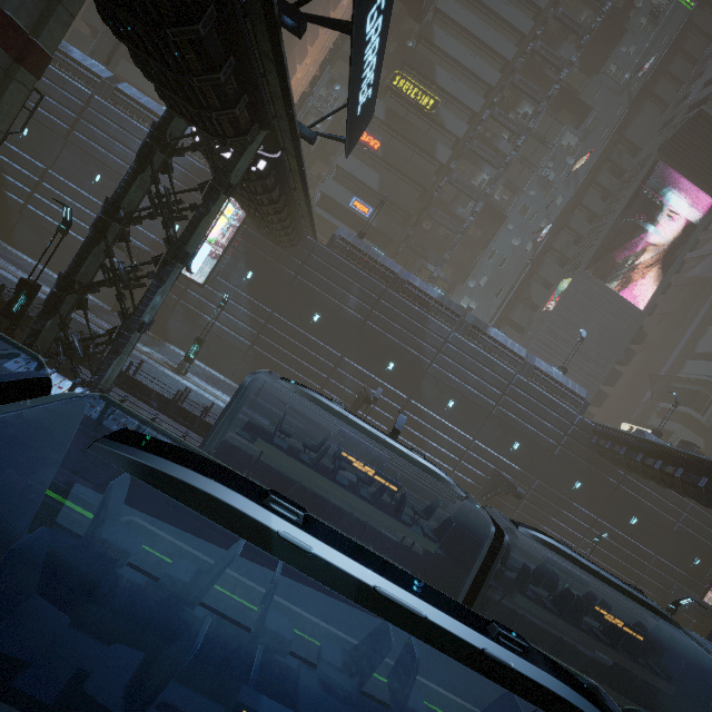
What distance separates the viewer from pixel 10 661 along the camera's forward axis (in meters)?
2.68

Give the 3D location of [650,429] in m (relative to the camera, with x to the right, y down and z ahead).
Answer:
(42.77, 10.75, 51.75)

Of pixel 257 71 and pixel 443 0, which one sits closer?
pixel 257 71

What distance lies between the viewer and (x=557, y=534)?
28.3 m

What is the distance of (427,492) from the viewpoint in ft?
90.3

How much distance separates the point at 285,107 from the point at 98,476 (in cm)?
1288

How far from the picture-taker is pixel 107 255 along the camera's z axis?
12.3 metres

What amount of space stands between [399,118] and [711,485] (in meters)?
37.2

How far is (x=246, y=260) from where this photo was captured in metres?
25.8

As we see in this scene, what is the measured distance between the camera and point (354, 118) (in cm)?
1191

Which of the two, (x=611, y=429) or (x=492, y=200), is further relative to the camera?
(x=492, y=200)

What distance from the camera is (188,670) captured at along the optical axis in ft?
12.4

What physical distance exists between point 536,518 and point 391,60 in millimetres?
46173

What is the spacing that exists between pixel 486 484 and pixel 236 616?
22069mm

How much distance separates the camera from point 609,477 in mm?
28156

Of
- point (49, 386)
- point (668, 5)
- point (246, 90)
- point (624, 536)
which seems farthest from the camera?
point (668, 5)

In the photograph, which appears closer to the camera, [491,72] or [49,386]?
[49,386]

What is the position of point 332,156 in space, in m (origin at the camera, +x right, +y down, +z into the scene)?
(-2.51, -20.97, 37.38)

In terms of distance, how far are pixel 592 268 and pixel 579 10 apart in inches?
1320

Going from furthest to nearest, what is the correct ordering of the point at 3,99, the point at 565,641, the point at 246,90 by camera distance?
the point at 3,99 > the point at 565,641 > the point at 246,90

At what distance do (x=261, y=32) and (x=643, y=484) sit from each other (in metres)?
36.8

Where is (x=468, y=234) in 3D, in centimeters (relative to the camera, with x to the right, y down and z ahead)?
(1386, -1495, 4369)

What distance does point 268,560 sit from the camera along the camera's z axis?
907 centimetres
